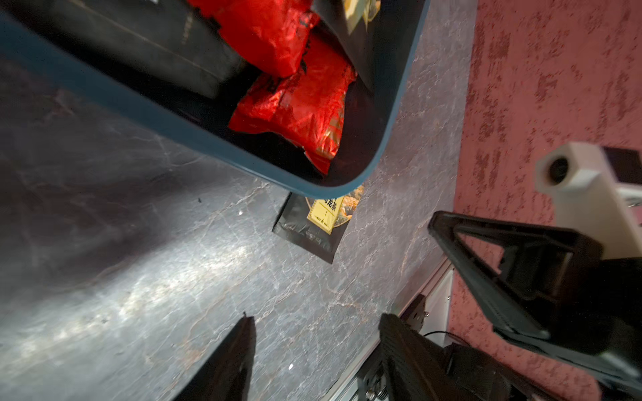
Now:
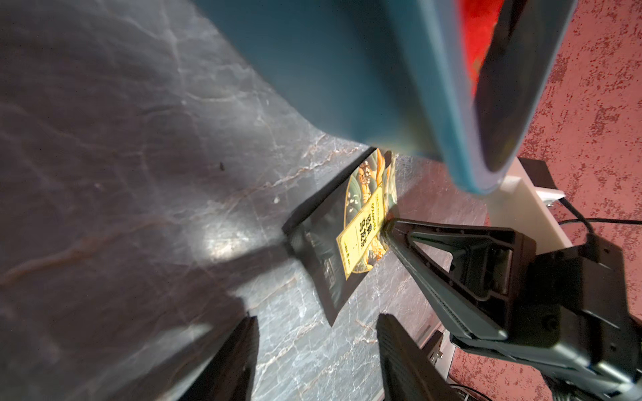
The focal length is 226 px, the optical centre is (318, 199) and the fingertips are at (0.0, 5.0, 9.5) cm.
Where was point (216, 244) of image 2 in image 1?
[204, 246]
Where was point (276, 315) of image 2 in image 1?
[256, 288]
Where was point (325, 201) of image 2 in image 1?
[288, 202]
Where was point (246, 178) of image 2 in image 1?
[216, 203]
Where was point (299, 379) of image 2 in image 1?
[284, 334]
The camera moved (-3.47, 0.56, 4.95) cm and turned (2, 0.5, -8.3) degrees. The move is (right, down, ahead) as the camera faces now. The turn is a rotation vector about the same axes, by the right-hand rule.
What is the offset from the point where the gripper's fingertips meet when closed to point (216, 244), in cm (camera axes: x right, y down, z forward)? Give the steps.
In image 1: (204, 246)
Lens distortion: small
Without the rotation = (204, 246) rotated by (-2, -0.5, 8.3) degrees = (195, 237)
Parallax in x = 195 − 216 = -21 px
Pixels from centre = 195 − 318 = -123 px
Depth = (focal length × move right − pixels from centre × move ahead) ÷ parallax = (226 × (-3.47) − (-123) × 4.95) ÷ (-21) = (-784.22 − (-608.85)) ÷ (-21) = -175.37 ÷ (-21) = 8.4 cm
Right of the camera = (x − centre x) × depth ÷ focal length = (216 − 318) × 8.4 ÷ 226 = -3.8 cm
Down from the camera = (y − centre y) × depth ÷ focal length = (244 − 199) × 8.4 ÷ 226 = 1.7 cm
From the fingertips = (right, down, depth) − fingertips = (-3.8, 1.7, 8.4) − (0.0, 5.0, 9.5) = (-3.8, -3.3, -1.1) cm
Would the fingertips close on that exact spot? no
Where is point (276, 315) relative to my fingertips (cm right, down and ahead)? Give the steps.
In image 1: (256, 288)
Lens distortion: small
Without the rotation = (256, 288) rotated by (-2, -0.5, 8.3) degrees = (240, 287)
Parallax in x = 240 − 276 = -36 px
Pixels from centre = 240 − 318 = -78 px
Depth = (focal length × move right − pixels from centre × move ahead) ÷ parallax = (226 × (-3.47) − (-78) × 4.95) ÷ (-36) = (-784.22 − (-386.1)) ÷ (-36) = -398.12 ÷ (-36) = 11.1 cm
Right of the camera ≈ -2.0 cm
Down from the camera ≈ 5.4 cm
From the fingertips = (right, down, depth) − fingertips = (-2.0, 5.4, 11.1) − (0.0, 5.0, 9.5) = (-2.0, 0.4, 1.6) cm
Would the fingertips close on that exact spot? maybe
